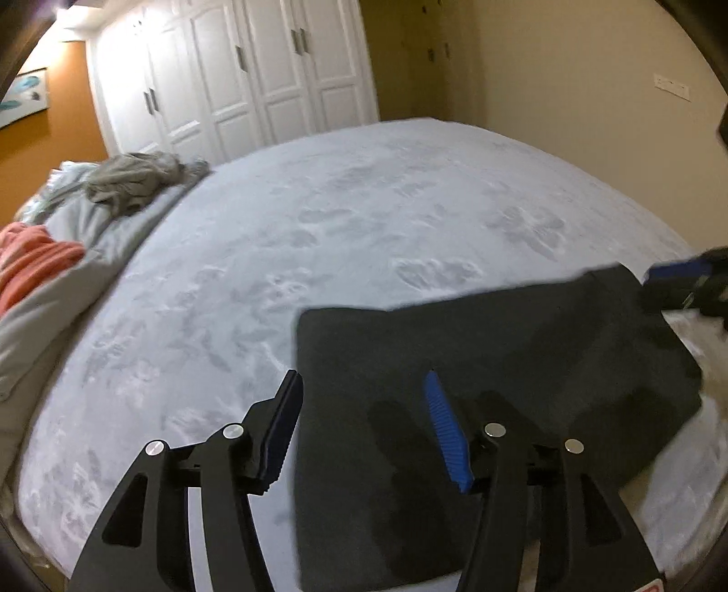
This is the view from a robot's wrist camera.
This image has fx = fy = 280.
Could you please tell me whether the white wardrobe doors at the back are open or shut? The white wardrobe doors are shut.
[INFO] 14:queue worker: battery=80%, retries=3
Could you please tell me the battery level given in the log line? The battery level in the log line is 80%.
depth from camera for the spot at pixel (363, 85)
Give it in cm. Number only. 166.7
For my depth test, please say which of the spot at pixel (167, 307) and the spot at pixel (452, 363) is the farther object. spot at pixel (167, 307)
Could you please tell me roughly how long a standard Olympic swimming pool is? An Olympic swimming pool is 50 metres long.
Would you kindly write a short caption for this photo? A gripper reaches towards a dark cloth spread over a pale patterned bed.
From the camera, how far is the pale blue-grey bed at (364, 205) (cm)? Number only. 45.8
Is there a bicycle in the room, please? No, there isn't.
